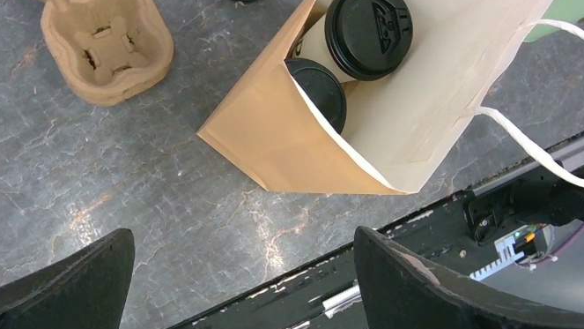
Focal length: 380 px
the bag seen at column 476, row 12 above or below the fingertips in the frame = above
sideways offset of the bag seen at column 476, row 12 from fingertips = right by 18.9 centimeters
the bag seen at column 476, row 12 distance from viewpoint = 30.5 centimeters
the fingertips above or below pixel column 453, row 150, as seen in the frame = below
